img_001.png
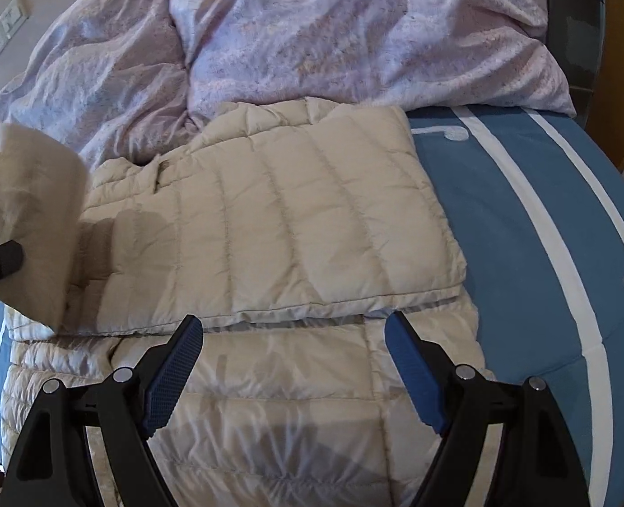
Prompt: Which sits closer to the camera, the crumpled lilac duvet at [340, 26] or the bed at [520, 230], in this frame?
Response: bed

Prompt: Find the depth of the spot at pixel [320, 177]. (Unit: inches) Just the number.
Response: 7.9

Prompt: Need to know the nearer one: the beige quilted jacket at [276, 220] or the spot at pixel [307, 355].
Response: spot at pixel [307, 355]

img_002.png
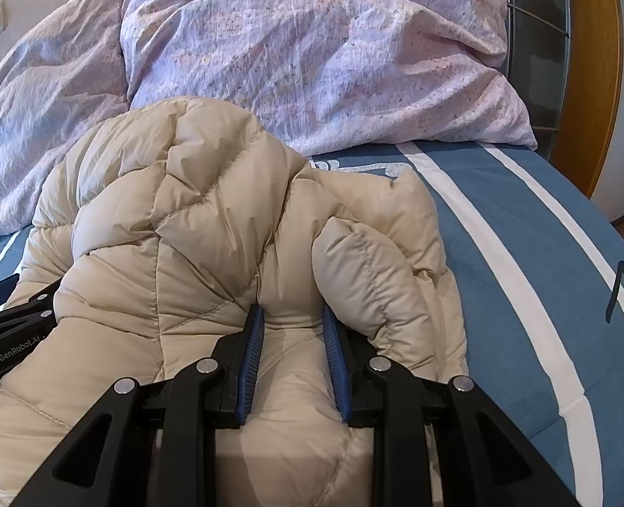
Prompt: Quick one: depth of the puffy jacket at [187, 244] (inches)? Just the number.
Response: 3.9

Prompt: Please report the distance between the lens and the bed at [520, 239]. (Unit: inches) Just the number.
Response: 7.4

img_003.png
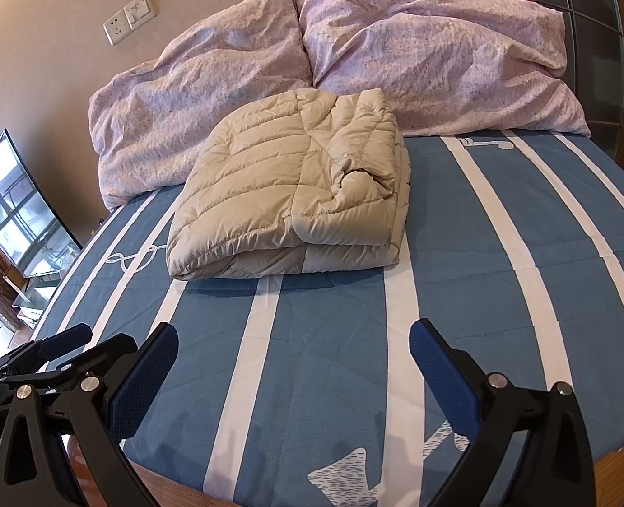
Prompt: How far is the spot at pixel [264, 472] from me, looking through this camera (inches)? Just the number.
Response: 6.2

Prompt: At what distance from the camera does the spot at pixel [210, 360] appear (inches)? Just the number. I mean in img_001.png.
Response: 5.9

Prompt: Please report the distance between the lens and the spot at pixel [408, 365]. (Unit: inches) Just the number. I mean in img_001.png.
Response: 3.6

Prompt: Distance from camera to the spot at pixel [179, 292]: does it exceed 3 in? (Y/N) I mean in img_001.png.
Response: Y

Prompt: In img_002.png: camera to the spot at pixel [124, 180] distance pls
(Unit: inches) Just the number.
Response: 4.3

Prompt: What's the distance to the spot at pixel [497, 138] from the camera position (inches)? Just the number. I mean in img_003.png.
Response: 15.1

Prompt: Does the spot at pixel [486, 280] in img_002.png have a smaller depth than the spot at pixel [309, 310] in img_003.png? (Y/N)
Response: Y

